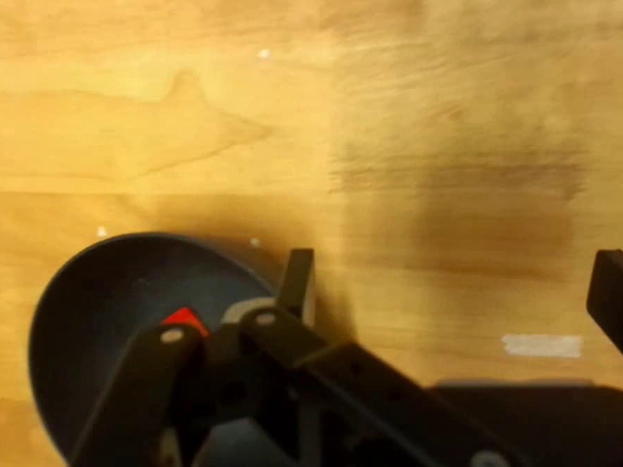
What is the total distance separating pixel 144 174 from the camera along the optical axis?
0.318 metres

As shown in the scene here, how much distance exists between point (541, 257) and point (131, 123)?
0.245 metres

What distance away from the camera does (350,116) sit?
0.273 meters

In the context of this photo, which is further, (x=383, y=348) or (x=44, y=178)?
(x=44, y=178)

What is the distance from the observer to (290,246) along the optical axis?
0.297 m

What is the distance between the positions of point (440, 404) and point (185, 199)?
10.12 inches

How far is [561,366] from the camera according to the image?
262 mm

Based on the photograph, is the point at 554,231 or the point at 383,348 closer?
the point at 554,231

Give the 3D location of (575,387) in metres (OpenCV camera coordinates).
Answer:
(0.050, 0.029, 0.093)

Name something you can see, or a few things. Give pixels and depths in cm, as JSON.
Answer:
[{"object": "pale tape strip", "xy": [542, 346], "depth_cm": 26.3}]

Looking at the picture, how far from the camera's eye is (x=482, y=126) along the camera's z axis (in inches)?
9.87

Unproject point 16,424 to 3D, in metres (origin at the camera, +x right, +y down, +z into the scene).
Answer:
(-0.213, 0.139, 0.396)

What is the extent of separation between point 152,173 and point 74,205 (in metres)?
0.061

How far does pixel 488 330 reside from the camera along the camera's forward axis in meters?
0.271

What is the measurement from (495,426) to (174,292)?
0.843 ft

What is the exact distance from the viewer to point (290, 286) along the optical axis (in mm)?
130

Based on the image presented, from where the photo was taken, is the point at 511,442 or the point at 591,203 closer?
the point at 511,442

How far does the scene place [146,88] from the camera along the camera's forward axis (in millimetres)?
307
